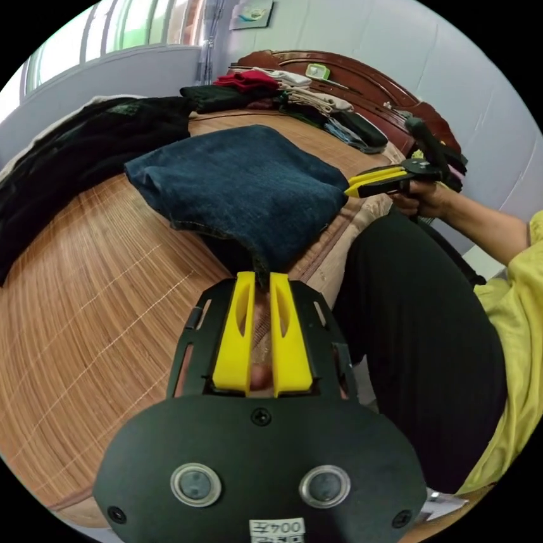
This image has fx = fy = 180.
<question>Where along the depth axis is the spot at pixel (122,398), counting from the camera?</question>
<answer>Close to 13.9 centimetres.</answer>
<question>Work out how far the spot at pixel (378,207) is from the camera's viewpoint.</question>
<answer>It's roughly 56.3 centimetres from the lens.</answer>
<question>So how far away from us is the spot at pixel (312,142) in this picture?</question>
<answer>It's 78.8 centimetres away.</answer>
